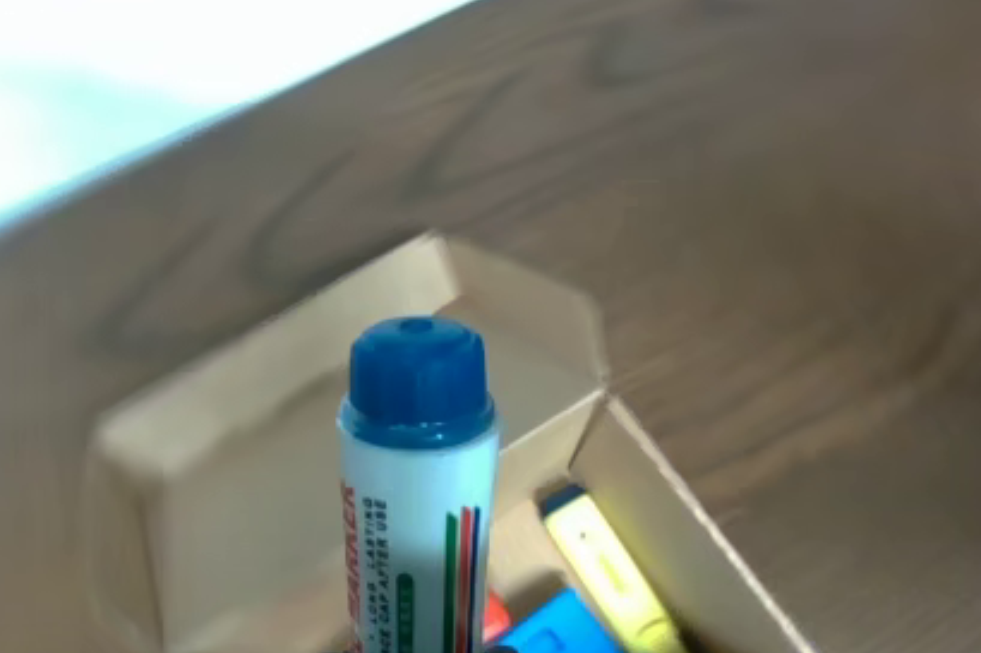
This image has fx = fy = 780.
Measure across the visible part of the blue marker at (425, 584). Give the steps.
Physical span: about 1.4 cm
Edge pixels: (348, 584), (483, 584)
Span in pixels = 483 - 348 = 135 px
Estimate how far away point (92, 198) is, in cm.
46.1
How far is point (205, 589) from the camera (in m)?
0.30
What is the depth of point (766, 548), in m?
0.37
